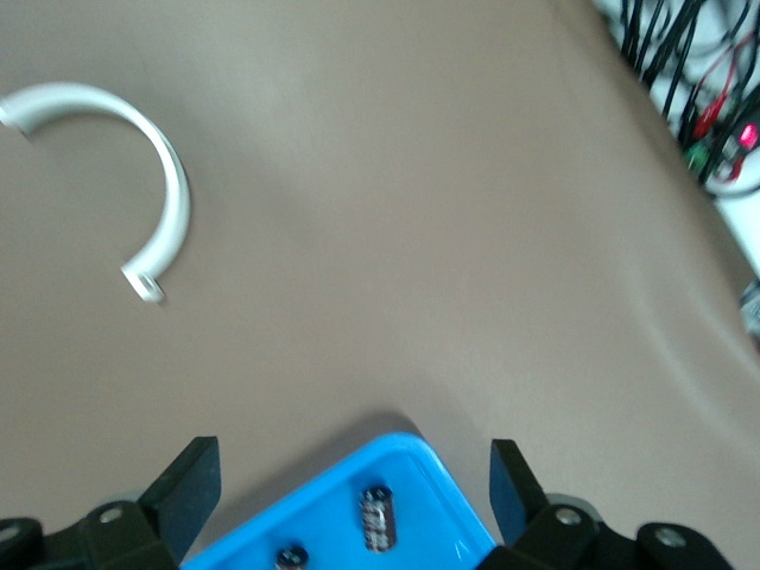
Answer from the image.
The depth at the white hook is 36.4 cm.
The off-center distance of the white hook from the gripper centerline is 26.4 cm left.
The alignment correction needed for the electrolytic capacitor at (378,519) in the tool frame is 0.6 cm right and 13.8 cm down.
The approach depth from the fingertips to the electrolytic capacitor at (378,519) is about 18.9 cm.
